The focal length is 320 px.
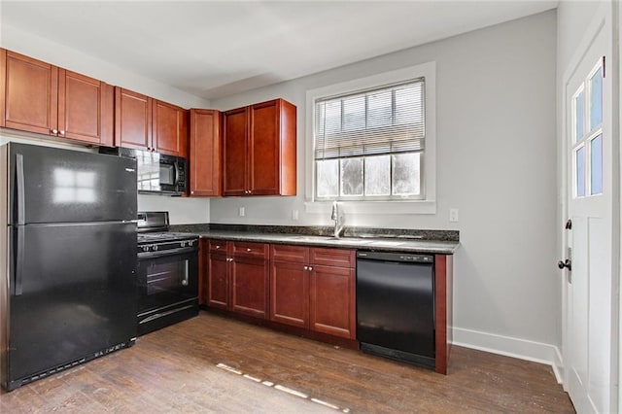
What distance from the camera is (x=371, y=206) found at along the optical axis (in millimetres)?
3281

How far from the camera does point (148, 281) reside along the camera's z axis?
3137 millimetres

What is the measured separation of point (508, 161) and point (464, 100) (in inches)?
26.2

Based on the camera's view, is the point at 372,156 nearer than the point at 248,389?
No

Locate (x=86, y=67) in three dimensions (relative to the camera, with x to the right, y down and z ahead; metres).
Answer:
(-2.26, -1.41, 3.25)

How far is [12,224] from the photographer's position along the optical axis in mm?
2160

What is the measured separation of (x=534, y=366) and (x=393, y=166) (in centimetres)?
201

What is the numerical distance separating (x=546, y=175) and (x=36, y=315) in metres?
3.94

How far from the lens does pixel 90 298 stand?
2.57m

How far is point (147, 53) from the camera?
126 inches

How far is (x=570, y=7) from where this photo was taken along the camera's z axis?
6.83ft

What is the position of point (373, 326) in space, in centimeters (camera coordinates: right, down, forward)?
(51, 97, 262)

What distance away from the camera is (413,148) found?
3.11 meters

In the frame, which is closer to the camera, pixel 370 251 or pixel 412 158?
pixel 370 251

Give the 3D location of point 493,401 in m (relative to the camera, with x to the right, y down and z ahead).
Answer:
(1.14, 1.22, 2.01)

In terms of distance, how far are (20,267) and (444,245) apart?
3.09m

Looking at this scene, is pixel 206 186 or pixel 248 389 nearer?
pixel 248 389

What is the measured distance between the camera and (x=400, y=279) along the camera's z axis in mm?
2479

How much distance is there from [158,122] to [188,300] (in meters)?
2.00

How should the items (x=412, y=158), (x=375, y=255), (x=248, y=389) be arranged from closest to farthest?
(x=248, y=389)
(x=375, y=255)
(x=412, y=158)

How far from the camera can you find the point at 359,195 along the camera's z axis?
342 cm

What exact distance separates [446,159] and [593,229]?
1.46m

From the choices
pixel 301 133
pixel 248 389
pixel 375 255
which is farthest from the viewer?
pixel 301 133
